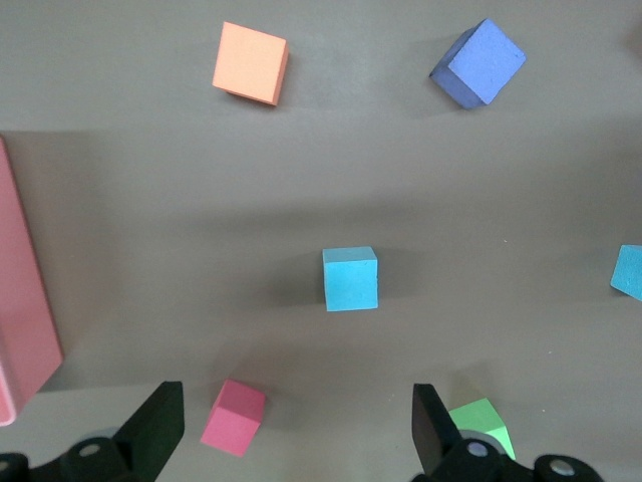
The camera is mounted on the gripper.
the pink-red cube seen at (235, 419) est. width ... 6cm
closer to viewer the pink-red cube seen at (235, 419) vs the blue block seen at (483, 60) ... the blue block
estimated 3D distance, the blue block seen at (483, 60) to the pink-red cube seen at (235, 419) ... 49cm
